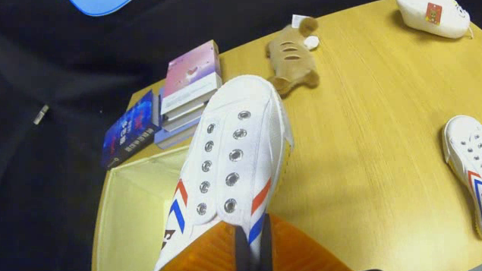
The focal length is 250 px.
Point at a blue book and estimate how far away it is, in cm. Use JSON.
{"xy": [130, 135], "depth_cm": 61.3}
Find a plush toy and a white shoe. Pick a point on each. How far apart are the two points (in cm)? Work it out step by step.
Plush toy: pixel (291, 59), depth ≈ 53.8 cm
White shoe: pixel (228, 202), depth ≈ 13.7 cm
Difference across the image ≈ 22.3 cm
Depth difference = 53.8 - 13.7 = 40.1 cm
Total distance = √(difference across the image² + depth difference²) = √(22.3² + 40.1²) = 45.9 cm
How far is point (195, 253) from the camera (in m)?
0.095
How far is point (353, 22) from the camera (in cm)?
64.4
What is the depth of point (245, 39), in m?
0.806
